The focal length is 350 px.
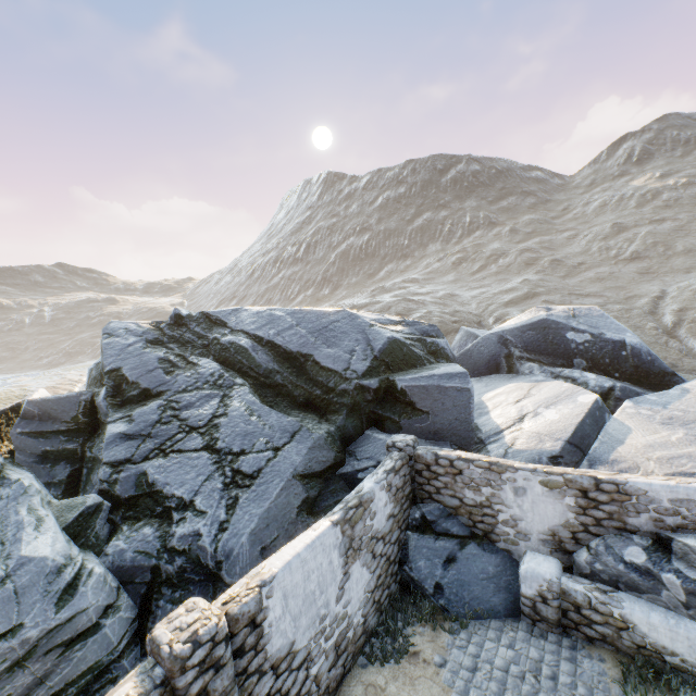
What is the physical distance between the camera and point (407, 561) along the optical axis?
816 centimetres

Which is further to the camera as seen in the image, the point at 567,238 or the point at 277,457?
the point at 567,238

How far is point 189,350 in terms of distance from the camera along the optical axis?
13.5 m

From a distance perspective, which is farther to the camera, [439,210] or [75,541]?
[439,210]

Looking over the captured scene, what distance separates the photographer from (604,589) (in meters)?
6.61

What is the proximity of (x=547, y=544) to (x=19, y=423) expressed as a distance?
17.2m

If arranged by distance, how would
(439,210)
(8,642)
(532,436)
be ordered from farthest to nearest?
1. (439,210)
2. (532,436)
3. (8,642)

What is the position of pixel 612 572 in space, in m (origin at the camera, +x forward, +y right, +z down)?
(6.59, 5.01, 4.25)

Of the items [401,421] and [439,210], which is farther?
[439,210]

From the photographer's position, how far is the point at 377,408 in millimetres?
11406

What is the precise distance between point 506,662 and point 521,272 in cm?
4980

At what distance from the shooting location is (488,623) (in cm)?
725

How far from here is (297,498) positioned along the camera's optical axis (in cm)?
859

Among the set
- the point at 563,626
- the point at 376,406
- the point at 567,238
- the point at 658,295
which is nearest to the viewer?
the point at 563,626

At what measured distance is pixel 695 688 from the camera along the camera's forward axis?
561 centimetres

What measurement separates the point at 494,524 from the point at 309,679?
4.84 meters

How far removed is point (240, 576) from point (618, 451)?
31.2ft

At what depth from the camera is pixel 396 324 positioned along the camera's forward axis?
15.1 metres

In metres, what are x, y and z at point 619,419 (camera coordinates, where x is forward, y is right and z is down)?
(10.14, 7.91, 2.08)

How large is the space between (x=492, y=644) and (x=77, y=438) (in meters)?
14.2

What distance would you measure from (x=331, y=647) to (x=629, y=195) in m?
80.2

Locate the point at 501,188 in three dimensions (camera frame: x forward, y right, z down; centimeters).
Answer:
(7906, 3496, -3620)

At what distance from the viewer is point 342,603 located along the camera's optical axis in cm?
645
